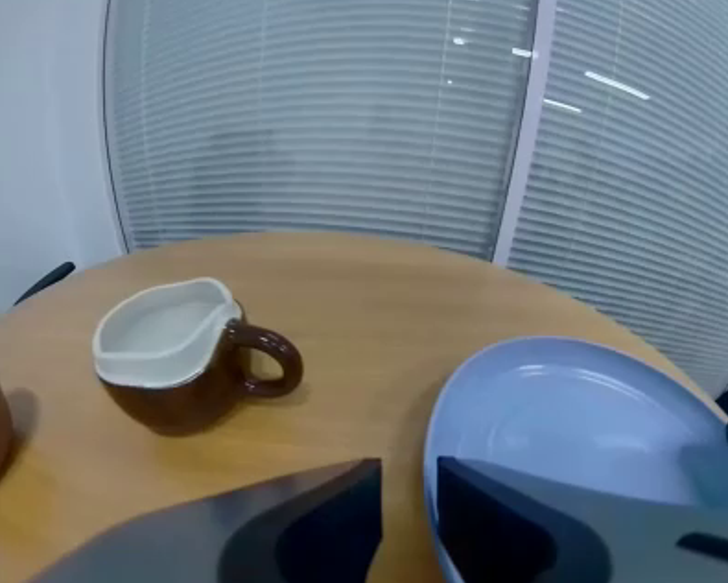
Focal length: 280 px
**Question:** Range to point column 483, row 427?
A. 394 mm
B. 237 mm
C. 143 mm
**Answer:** C.

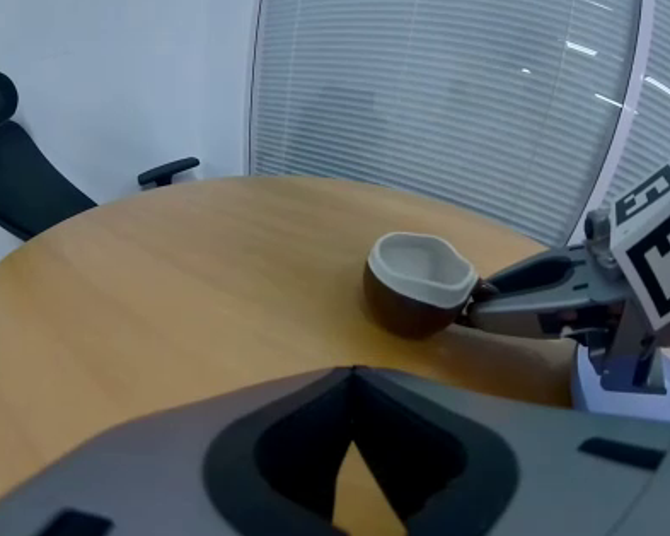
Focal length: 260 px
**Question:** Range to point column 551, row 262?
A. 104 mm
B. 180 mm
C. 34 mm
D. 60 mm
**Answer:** B.

